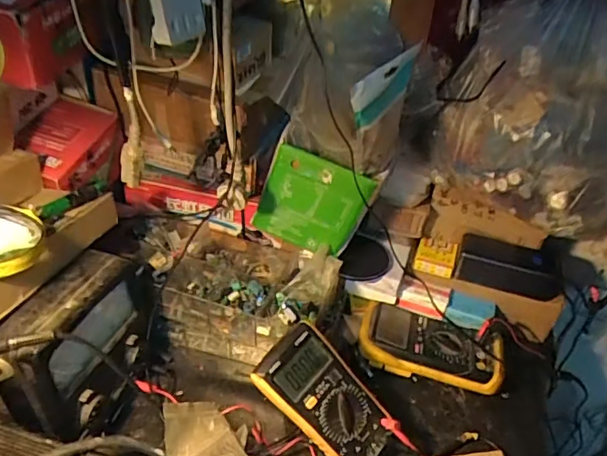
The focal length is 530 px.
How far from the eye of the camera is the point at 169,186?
31.15 inches

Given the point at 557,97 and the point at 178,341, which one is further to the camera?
the point at 178,341

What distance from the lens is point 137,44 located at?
550 millimetres

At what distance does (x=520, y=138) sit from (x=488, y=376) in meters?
0.300

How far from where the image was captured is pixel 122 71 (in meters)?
0.536

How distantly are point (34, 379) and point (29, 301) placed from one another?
0.075 m

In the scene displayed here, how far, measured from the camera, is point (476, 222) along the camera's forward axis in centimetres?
73.8

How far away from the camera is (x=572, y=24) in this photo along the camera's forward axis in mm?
536

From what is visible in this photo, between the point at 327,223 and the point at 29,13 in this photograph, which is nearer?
the point at 29,13

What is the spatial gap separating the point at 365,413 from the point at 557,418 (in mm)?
593

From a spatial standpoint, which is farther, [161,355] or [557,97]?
[161,355]

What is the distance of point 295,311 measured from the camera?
63.3 centimetres

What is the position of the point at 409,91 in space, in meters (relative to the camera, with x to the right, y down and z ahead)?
(0.125, -0.159, 0.637)

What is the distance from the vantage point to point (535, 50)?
550 mm

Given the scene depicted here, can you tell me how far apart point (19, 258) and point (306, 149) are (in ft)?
1.045

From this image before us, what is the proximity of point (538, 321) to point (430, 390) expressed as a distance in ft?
0.631

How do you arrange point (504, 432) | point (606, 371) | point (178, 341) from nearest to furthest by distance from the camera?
point (504, 432)
point (178, 341)
point (606, 371)

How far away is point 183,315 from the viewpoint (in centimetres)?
66.8

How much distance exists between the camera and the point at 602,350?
90.1 cm

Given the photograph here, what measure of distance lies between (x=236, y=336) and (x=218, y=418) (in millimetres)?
108

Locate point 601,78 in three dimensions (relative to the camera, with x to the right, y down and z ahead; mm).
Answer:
(291, -145, 524)

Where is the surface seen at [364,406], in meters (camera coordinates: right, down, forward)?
(0.068, 0.198, 0.573)

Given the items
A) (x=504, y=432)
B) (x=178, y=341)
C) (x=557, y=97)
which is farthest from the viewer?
(x=178, y=341)
